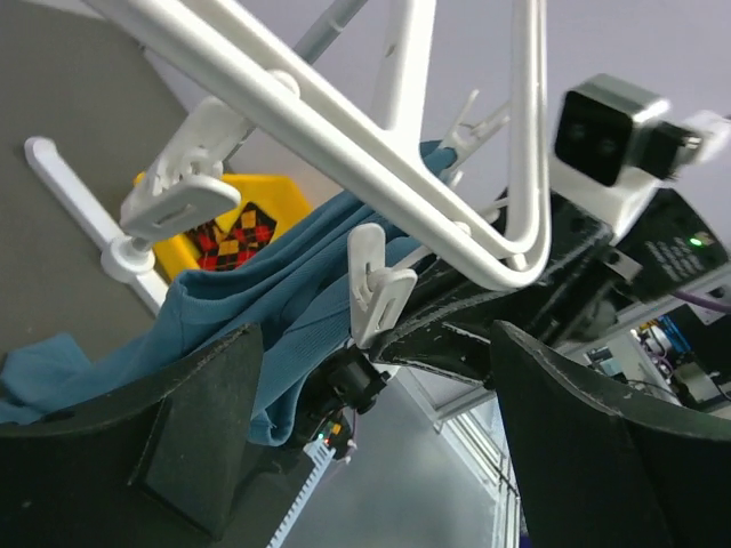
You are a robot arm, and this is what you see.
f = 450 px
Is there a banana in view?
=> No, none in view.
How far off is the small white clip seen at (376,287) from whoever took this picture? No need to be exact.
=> Roughly 167 mm from the viewpoint.
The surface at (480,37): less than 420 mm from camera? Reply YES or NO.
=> NO
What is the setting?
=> It looks like an indoor robot workspace with a grey surface and pale walls.
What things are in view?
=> White hanger with clips, blue cloth, yellow item, robot arm, black gripper fingers
